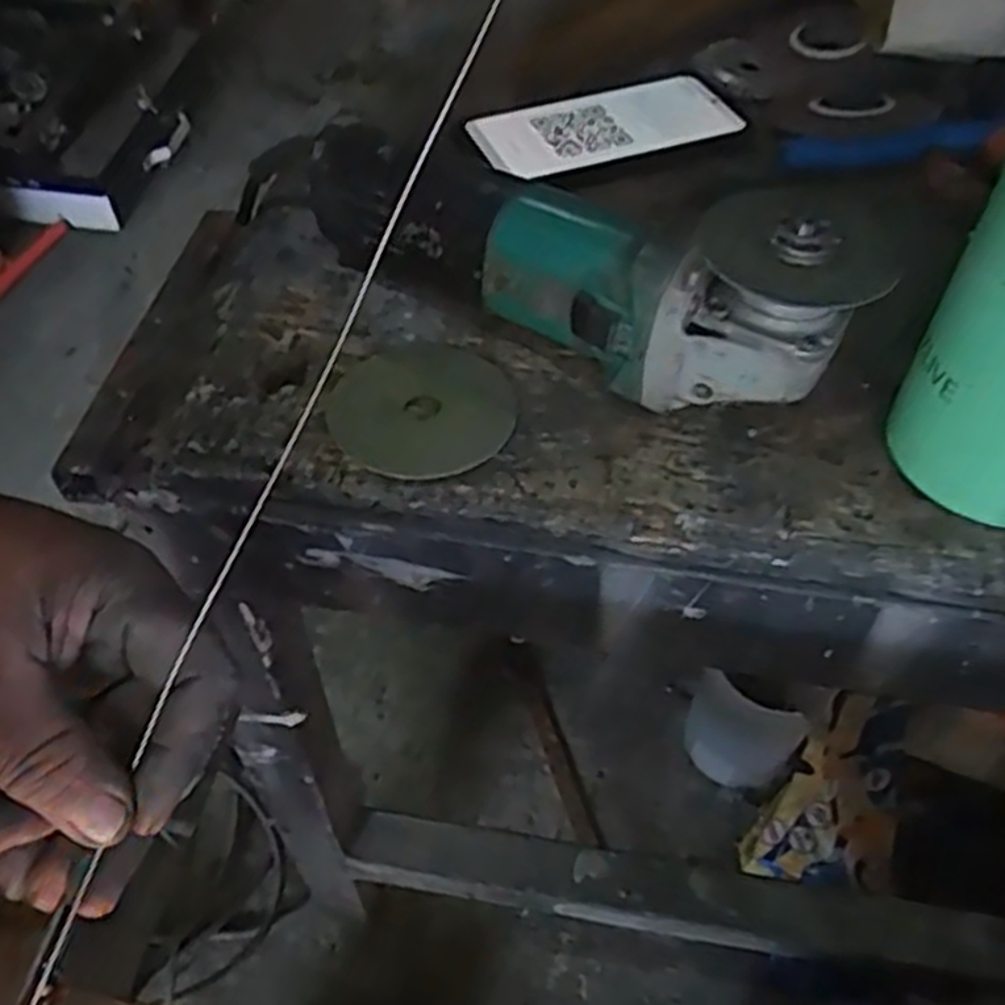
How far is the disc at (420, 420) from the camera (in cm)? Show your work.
Opposite edges: (324, 411), (516, 411)
Real span ≈ 8.7 cm
Span in the image = 516 − 324 = 192 px
Focal length ≈ 950 px
Distance from the camera = focal length × real span / span in the image = 950 × 8.7 / 192 = 43.0 cm
